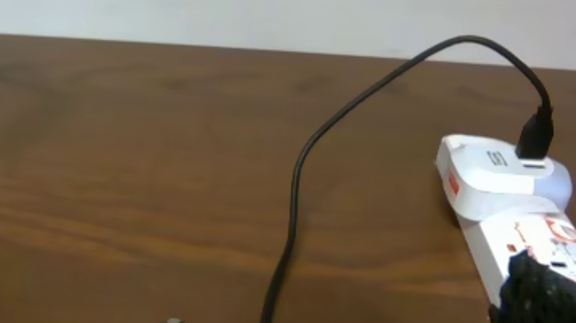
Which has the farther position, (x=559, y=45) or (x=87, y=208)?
(x=559, y=45)

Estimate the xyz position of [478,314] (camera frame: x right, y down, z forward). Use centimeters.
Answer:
(10.8, 8.7, 32.0)

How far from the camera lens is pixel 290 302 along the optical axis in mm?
314

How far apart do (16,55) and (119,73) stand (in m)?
0.133

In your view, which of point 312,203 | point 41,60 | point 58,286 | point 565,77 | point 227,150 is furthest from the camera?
point 565,77

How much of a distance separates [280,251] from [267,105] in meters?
0.197

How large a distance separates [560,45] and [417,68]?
0.166 metres

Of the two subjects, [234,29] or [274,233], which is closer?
[274,233]

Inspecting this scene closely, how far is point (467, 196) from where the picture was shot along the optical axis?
1.133 feet

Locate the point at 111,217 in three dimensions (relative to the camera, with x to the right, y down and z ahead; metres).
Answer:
(-0.124, 0.039, 0.357)

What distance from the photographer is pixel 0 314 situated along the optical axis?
0.285 meters

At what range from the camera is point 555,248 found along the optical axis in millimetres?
335

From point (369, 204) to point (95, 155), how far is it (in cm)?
22.1

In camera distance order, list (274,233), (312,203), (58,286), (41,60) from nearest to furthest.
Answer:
(58,286)
(274,233)
(312,203)
(41,60)

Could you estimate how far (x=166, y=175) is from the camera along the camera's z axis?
0.402m

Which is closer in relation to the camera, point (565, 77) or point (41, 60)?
point (41, 60)

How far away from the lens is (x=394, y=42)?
0.614m

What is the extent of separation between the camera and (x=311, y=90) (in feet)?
1.755

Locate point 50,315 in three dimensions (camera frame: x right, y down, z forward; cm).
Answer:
(-13.5, 8.8, 28.8)

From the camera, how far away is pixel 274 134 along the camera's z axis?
463 millimetres

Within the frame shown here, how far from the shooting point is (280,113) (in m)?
0.493

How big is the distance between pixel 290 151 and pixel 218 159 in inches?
2.45

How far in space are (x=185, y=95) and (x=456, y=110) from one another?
263 mm
